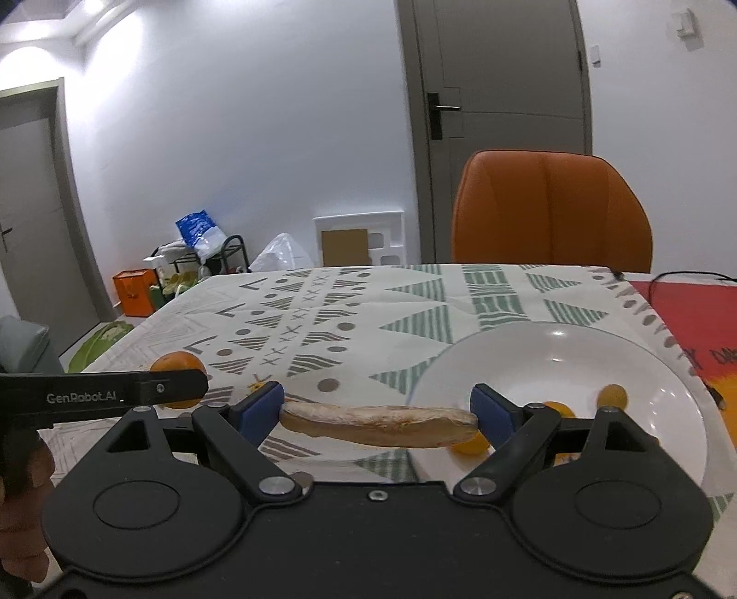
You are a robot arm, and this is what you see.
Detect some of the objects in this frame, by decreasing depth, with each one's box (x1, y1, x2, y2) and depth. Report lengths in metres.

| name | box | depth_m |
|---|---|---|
| orange box | [113, 269, 158, 317] | 2.072 |
| black metal rack | [151, 235, 250, 291] | 1.894 |
| white plastic bag | [158, 238, 191, 265] | 1.812 |
| blue plastic bag | [176, 210, 227, 263] | 1.764 |
| brown cardboard piece | [321, 229, 371, 267] | 1.761 |
| white plastic bag | [250, 233, 315, 272] | 1.668 |
| grey door | [413, 0, 590, 262] | 1.282 |
| orange leather chair | [452, 151, 652, 272] | 0.669 |
| white plate | [409, 322, 707, 488] | 0.258 |
| brown round fruit | [597, 384, 628, 410] | 0.200 |
| orange fruit | [450, 431, 491, 456] | 0.179 |

